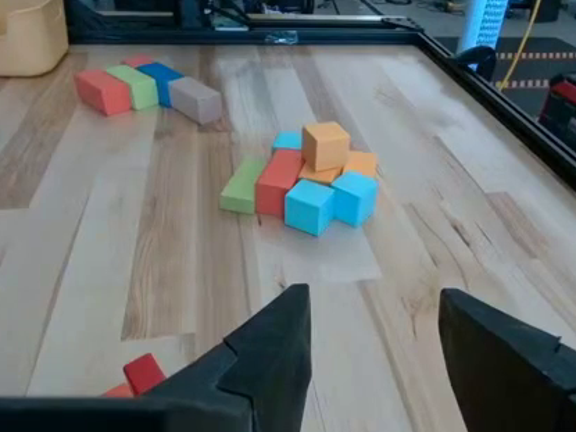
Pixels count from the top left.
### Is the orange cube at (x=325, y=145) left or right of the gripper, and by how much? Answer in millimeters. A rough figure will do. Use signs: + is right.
-20

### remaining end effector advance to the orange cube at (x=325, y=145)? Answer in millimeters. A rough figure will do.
266

